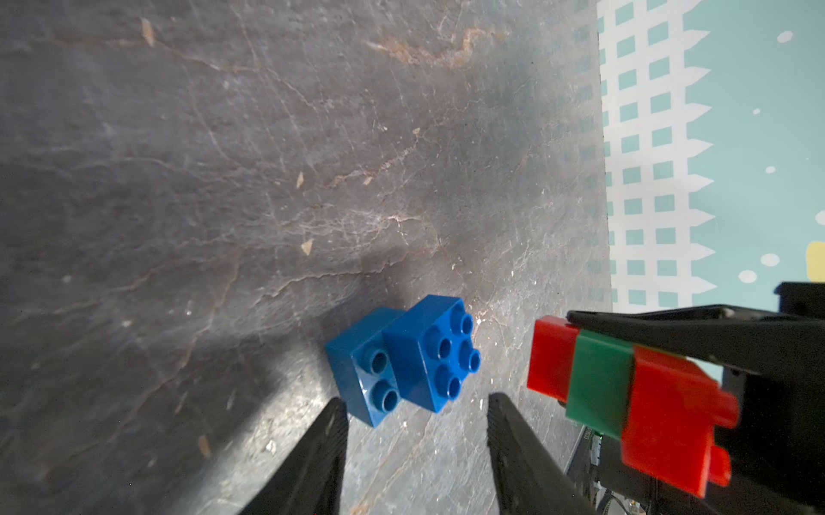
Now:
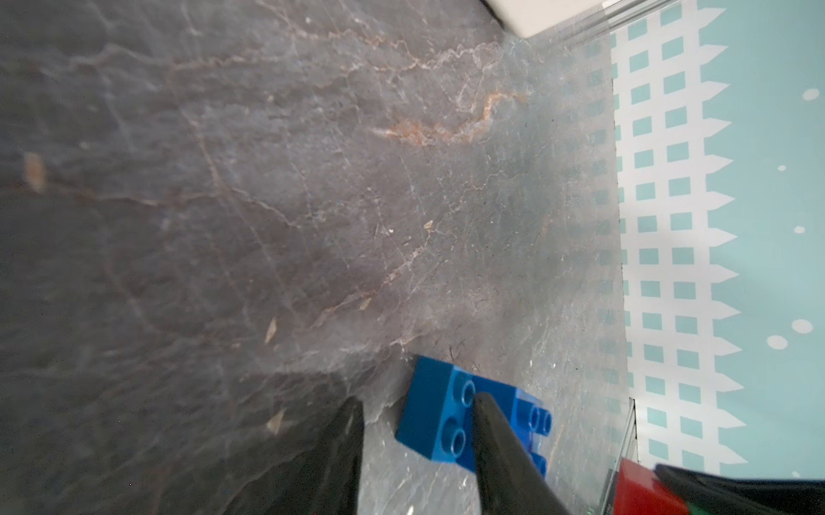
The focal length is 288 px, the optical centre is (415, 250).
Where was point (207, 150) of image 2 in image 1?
[248, 37]
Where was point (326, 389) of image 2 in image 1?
[341, 235]
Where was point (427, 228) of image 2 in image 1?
[415, 133]
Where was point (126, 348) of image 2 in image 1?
[210, 163]
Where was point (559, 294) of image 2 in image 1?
[540, 222]
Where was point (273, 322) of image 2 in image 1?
[301, 174]
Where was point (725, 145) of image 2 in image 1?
[706, 92]
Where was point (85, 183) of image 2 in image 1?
[176, 45]
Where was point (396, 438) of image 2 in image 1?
[396, 290]
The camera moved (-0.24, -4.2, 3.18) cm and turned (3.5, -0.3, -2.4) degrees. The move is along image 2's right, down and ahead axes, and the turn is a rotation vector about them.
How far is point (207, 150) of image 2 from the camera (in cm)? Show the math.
Same point in image 1: (248, 37)
Lens distortion: small, but non-square pixels can throw off triangulation
Depth by eye ~ 7.2 cm
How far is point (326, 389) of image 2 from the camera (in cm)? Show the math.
Same point in image 1: (341, 235)
Lens distortion: small, but non-square pixels can throw off triangulation
Depth by eye ~ 9.3 cm
